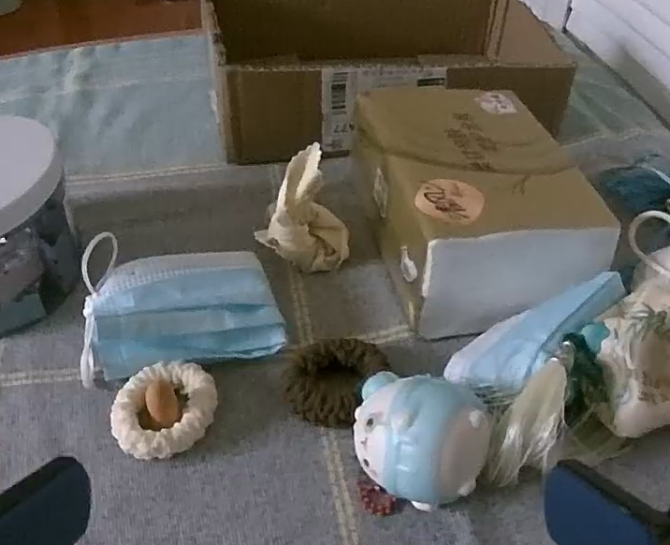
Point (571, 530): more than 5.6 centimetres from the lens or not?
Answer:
yes
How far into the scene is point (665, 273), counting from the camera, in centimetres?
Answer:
31.4 centimetres
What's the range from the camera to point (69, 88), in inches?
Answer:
19.6 inches
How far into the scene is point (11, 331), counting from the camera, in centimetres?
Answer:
31.5 centimetres
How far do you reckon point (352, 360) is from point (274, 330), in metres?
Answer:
0.036 metres
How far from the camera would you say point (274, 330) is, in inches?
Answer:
11.8 inches
